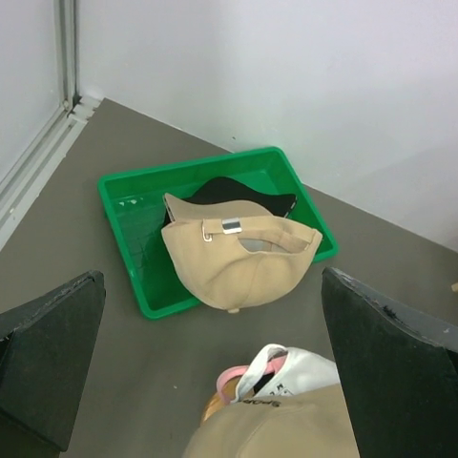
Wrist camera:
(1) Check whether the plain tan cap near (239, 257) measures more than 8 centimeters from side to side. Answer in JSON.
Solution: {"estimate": true}
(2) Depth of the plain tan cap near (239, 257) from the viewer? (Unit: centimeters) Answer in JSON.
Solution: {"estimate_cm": 43.0}
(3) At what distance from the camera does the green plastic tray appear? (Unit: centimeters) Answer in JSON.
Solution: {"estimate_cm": 65.8}
